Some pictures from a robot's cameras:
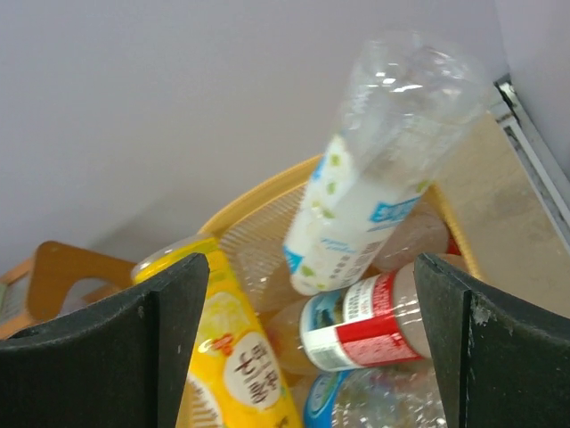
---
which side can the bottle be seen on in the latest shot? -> right
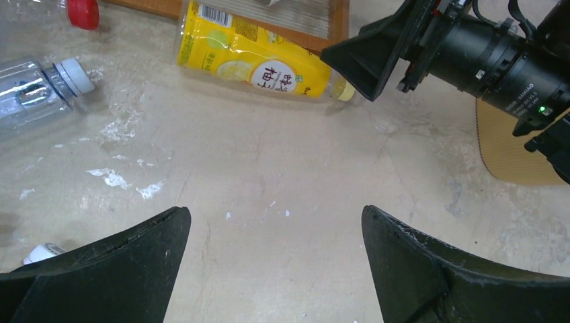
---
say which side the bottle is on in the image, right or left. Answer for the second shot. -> left
